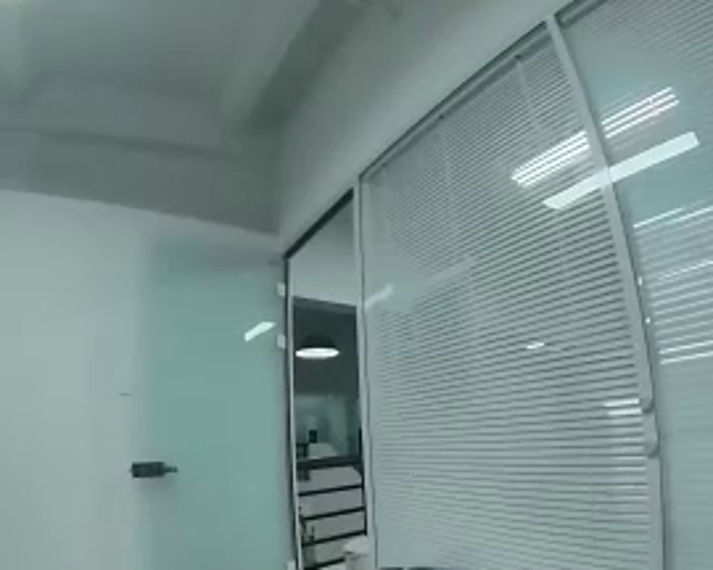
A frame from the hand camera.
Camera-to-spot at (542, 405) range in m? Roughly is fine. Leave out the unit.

1.0

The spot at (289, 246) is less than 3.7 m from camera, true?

yes

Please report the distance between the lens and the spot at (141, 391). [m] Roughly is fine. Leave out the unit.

1.9

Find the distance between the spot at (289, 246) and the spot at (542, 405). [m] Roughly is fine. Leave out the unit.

1.9

